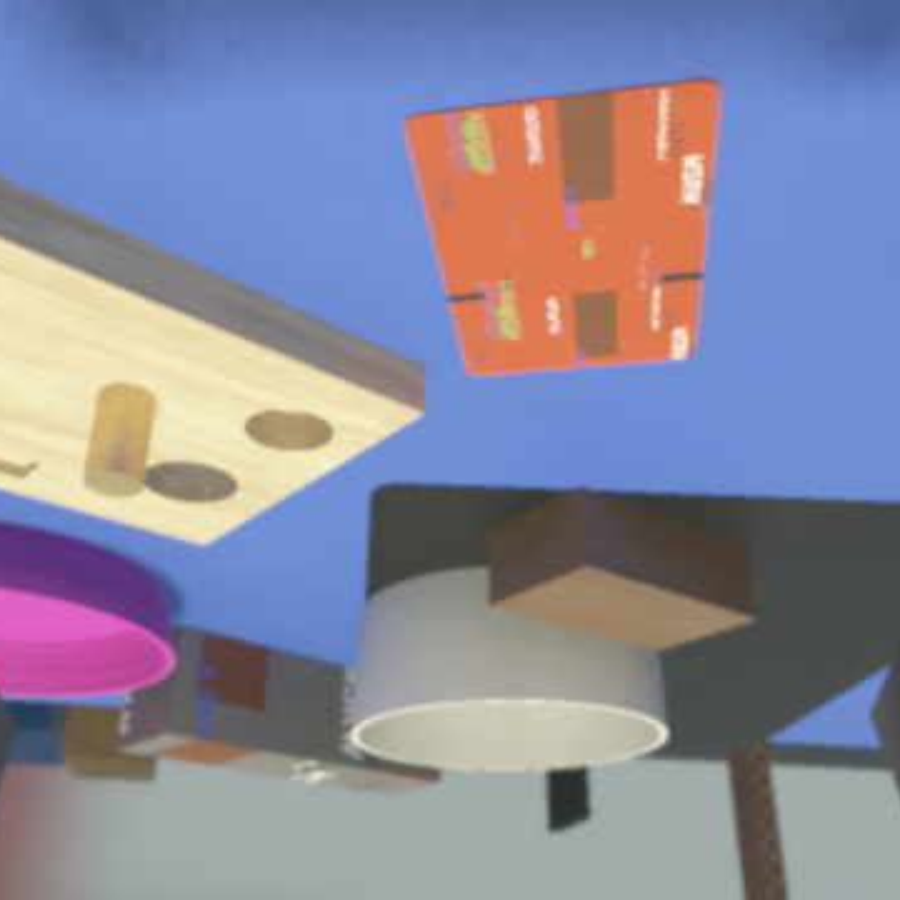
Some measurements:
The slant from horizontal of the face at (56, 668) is 74°.
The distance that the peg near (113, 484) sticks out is 0.02 meters.
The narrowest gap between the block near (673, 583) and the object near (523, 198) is 0.07 meters.
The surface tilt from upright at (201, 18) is 90°.
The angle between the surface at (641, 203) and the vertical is 90°.
